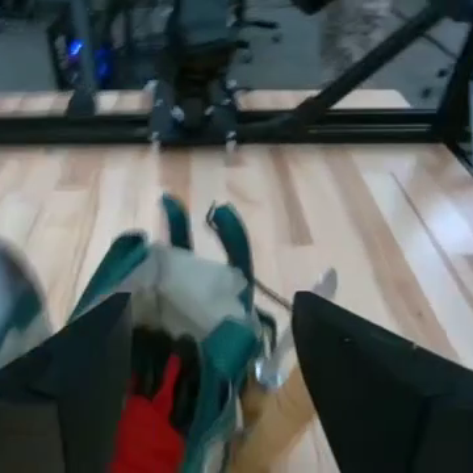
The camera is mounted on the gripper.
- sideways + vertical offset from gripper axis to the red glove located at (153, 402)
Measure in centimetres. Number only. Positive means right and down.
= [-2.5, 12.5]
- distance camera the red glove located at (153, 402)
Measure in centimetres. Number only.
= 25.8
